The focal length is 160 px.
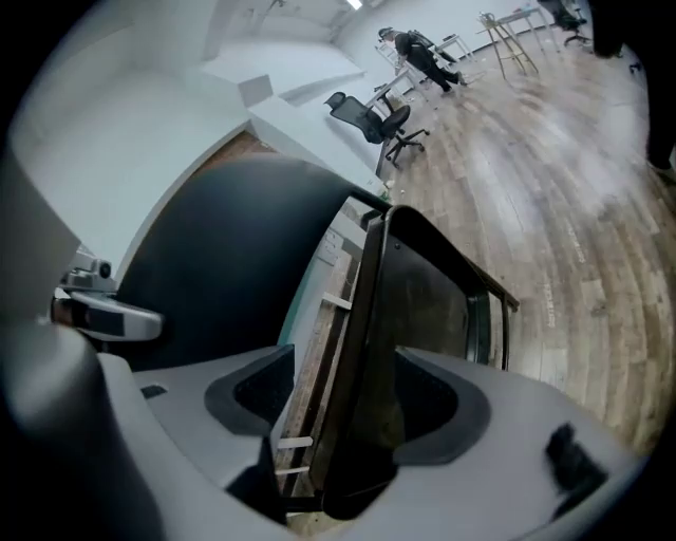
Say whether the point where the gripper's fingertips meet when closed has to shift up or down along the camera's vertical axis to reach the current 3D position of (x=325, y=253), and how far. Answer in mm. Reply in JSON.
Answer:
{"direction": "up", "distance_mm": 85}

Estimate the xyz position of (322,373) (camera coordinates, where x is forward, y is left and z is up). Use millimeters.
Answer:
(1051, 139, -767)

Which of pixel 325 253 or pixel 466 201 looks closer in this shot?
pixel 325 253

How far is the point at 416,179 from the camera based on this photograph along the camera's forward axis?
1311 millimetres

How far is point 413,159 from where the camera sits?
149.8cm

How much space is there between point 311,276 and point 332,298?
2.931 feet

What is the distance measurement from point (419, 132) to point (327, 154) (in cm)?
133.6

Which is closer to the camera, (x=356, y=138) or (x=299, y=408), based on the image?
(x=299, y=408)

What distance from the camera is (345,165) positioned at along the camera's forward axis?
1.284 metres

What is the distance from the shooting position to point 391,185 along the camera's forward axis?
5.191ft

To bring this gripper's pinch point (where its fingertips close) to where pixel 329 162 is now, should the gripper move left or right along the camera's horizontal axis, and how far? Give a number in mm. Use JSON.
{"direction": "left", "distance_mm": 96}

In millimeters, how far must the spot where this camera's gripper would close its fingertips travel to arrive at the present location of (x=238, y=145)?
1488

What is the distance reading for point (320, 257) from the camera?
0.296 meters

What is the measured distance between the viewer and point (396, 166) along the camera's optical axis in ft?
5.599

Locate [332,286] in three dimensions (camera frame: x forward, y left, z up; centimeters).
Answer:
(124.1, 7.3, -13.5)

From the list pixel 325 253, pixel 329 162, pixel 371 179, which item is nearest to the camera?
pixel 325 253

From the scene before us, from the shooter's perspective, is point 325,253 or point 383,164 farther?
point 383,164

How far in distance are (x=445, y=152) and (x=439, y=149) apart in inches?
4.84

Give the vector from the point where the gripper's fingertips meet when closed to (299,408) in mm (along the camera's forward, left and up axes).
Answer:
(856, 312, -999)

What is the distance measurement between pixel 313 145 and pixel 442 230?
1.173 meters

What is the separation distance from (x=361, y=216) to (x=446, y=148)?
1098mm

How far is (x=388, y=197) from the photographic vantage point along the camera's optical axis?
1.386m

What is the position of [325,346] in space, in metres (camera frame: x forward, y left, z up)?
(1.114, 0.116, -0.567)

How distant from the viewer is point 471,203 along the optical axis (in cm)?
78.9

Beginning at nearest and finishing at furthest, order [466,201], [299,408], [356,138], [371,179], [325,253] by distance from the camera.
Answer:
[325,253]
[466,201]
[299,408]
[371,179]
[356,138]

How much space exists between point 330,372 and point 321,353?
0.583ft

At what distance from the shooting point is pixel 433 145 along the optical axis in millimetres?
1324
